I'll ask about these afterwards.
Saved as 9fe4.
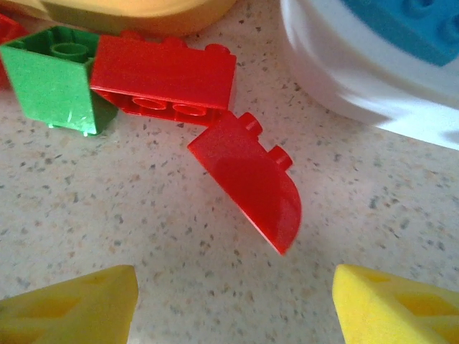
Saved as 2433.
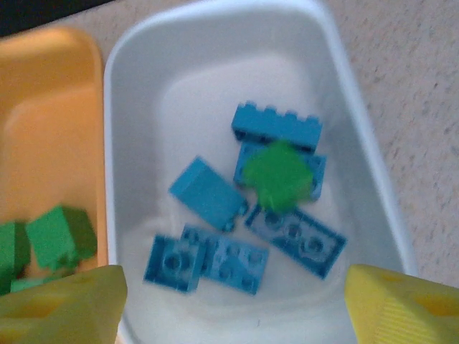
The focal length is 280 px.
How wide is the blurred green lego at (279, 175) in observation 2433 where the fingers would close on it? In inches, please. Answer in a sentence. The width of the blurred green lego at (279, 175) in observation 2433 is 1.5 in.
